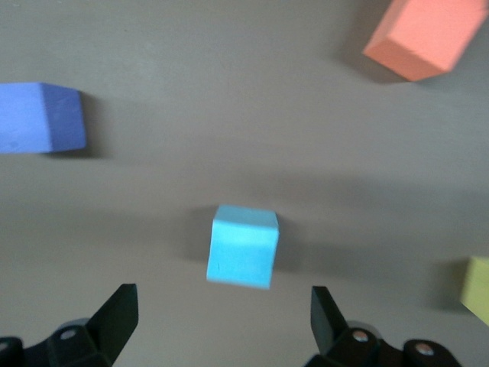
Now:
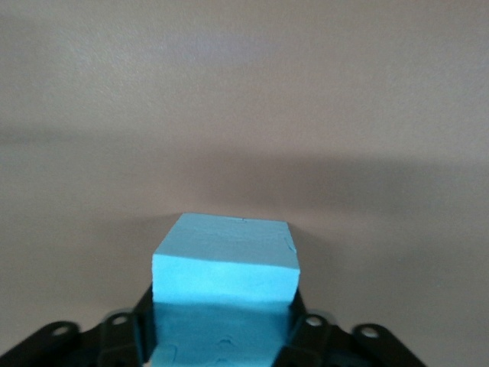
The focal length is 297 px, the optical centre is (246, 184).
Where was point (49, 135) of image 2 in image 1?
[151, 159]
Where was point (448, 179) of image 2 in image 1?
[358, 186]
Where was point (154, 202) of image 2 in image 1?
[204, 195]
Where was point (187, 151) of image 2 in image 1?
[222, 169]
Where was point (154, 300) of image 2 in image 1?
[210, 238]
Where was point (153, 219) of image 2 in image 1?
[203, 203]
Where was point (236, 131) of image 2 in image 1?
[248, 159]
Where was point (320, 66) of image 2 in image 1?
[291, 128]
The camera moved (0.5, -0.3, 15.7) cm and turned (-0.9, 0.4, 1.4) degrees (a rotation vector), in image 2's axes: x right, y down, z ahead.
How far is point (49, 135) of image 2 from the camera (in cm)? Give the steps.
In image 1: (151, 159)
Lens distortion: small
With the camera's turn undone = (151, 159) rotated by (0.9, -0.4, -1.4) degrees = (148, 157)
Disparity in x = 148 − 49 = 99 px
Pixels from centre = 148 − 246 = -98 px
Depth = (focal length × move right − pixels from centre × move ahead) / disparity = (297 × 0.5 − (-98) × 15.7) / 99 = (148.5 − (-1538.6)) / 99 = 1687.1 / 99 = 17.0 cm
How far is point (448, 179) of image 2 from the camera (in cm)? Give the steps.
In image 1: (358, 186)
Lens distortion: small
With the camera's turn undone = (358, 186) rotated by (0.9, -0.4, -1.4) degrees = (356, 179)
Disparity in x = 356 − 448 = -92 px
Pixels from centre = 356 − 246 = 110 px
Depth = (focal length × move right − pixels from centre × move ahead) / disparity = (297 × 0.5 − 110 × 15.7) / (-92) = (148.5 − 1727) / (-92) = -1578.5 / (-92) = 17.2 cm
